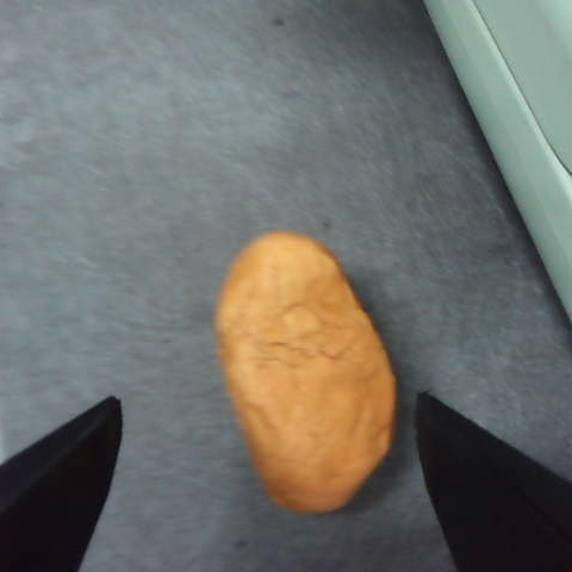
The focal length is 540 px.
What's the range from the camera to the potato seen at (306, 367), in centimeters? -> 16.0
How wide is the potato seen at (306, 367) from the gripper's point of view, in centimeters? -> 4.9
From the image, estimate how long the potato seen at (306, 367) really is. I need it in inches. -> 3.4
